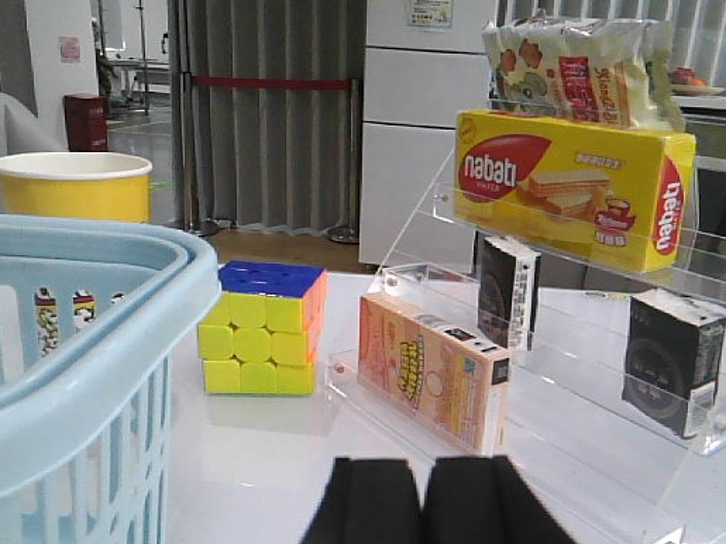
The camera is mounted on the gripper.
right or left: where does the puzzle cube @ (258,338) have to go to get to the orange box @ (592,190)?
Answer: Right.
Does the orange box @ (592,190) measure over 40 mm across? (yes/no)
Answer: Yes.
